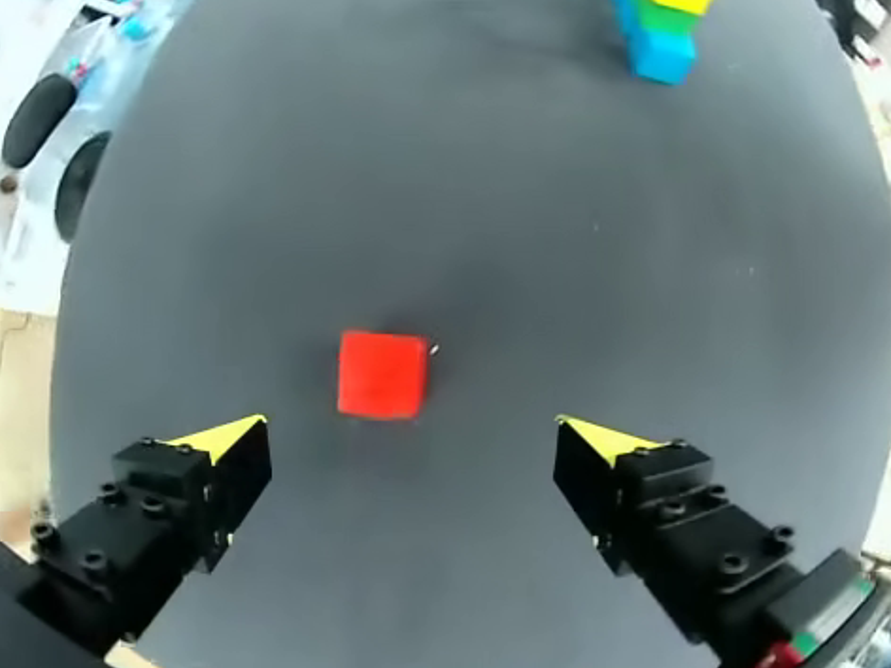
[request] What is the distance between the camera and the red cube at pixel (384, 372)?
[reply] 14.8 centimeters
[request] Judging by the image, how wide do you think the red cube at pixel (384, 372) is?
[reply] 3.4 centimeters
